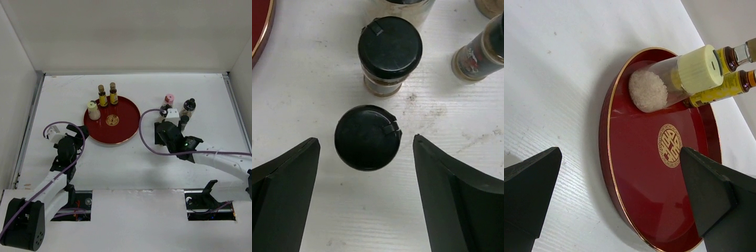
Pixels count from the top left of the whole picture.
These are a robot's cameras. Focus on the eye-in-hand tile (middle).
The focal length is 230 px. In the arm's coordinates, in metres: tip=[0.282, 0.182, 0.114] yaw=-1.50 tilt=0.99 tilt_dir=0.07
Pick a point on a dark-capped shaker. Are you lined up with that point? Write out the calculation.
Dark-capped shaker: at (368, 137)
Going straight down, the gripper lands at: (365, 142)
Offset right in the picture ≈ 0.002 m
Offset up in the picture ≈ 0.003 m
Picture right, in the arm's axes = (cos(yaw), sin(yaw)) = (cos(-1.50), sin(-1.50)) = (0.071, -0.997)
Picture up, in the arm's axes = (-sin(yaw), cos(yaw)) = (0.997, 0.071)
Move = offset right × picture right + offset up × picture up = 0.002 × (0.071, -0.997) + 0.003 × (0.997, 0.071) = (0.003, -0.002) m
Target = tip + move = (0.282, 0.182) + (0.003, -0.002) = (0.285, 0.180) m
Length of the move = √(0.003² + (-0.002)²) = 0.004 m
Lined up (within 0.02 m)? 0.004 < 0.02, so yes
